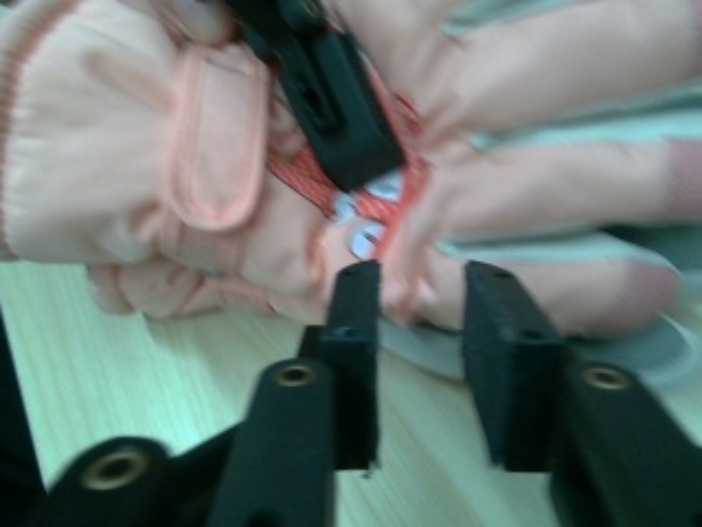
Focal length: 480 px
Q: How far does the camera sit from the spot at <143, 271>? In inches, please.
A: 6.4 inches
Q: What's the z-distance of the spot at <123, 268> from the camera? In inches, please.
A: 6.4 inches
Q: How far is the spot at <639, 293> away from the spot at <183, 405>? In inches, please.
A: 5.6 inches
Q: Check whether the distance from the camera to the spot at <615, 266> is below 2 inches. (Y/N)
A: N
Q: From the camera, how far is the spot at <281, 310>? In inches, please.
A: 6.7 inches
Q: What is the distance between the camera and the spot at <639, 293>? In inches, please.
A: 3.9 inches
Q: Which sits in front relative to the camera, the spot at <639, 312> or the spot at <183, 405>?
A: The spot at <639, 312>
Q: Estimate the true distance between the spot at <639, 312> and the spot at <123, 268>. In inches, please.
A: 6.0 inches
